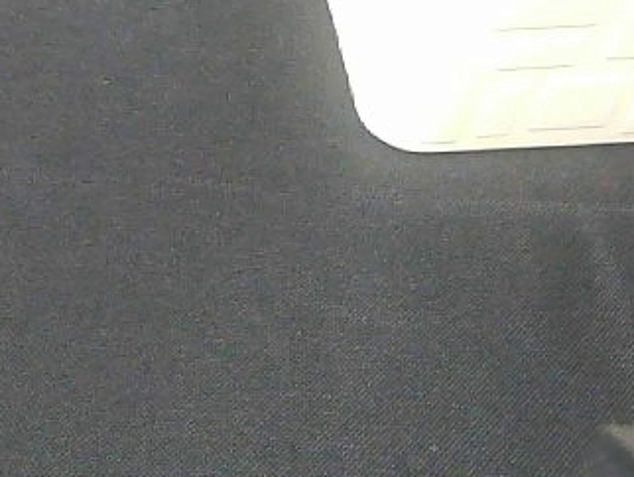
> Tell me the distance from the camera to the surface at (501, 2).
0.407 m, roughly.
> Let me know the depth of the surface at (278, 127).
Roughly 0.491 m.
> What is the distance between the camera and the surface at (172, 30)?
0.532 m.
